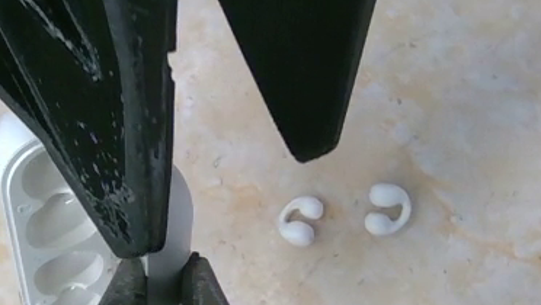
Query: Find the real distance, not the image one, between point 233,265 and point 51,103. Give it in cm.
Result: Close to 26.4 centimeters.
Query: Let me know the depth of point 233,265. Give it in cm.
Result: Depth: 36.0 centimeters.
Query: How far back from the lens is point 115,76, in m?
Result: The depth is 0.093 meters.
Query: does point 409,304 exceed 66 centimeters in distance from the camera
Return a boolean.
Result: false
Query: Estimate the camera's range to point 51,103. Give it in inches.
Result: 4.2 inches from the camera.
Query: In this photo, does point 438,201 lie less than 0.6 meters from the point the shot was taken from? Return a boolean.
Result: true
